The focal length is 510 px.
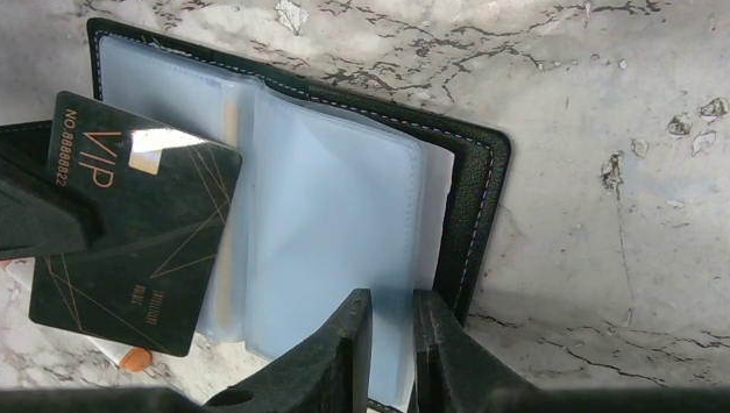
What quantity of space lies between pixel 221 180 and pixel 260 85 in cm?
3.2

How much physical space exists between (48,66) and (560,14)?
203 mm

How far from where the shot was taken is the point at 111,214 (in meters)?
0.168

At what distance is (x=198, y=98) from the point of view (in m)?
0.164

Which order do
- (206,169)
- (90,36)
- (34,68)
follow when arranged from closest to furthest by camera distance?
(206,169) → (90,36) → (34,68)

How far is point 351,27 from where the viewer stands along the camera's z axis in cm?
14.1

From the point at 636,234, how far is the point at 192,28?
147 millimetres

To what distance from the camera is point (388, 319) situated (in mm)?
150

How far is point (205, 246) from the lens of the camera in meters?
0.173

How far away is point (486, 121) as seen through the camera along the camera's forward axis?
0.128 m

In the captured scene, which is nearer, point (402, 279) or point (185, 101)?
point (402, 279)

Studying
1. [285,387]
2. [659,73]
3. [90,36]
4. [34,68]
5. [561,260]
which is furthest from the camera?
[34,68]

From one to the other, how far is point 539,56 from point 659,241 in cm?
5.2

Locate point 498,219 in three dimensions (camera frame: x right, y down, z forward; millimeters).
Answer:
(36, 3, 133)

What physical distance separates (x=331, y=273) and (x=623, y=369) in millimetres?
87

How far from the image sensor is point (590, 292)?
12.4 centimetres

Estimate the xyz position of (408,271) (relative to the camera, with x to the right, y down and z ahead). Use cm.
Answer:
(1.2, 1.9, 14.2)

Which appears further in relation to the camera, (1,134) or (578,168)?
(1,134)

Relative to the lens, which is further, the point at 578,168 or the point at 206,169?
the point at 206,169

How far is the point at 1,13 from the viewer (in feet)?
0.742

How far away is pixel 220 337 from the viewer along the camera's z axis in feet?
0.620

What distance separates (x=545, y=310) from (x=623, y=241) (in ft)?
0.094

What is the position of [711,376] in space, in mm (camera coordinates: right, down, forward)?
(85, 42, 113)
